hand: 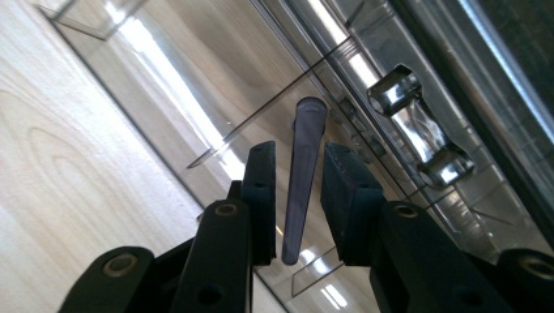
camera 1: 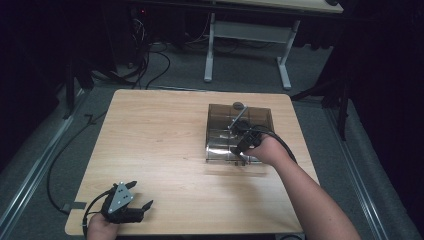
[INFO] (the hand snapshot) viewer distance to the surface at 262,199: 0.074 meters
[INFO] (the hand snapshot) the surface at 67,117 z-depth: 0.167 meters
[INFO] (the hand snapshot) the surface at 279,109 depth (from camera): 0.165 meters
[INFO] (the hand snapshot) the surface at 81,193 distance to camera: 0.171 meters
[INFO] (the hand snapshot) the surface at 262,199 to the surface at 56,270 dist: 0.178 meters
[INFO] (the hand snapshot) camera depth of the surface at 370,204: 0.073 meters
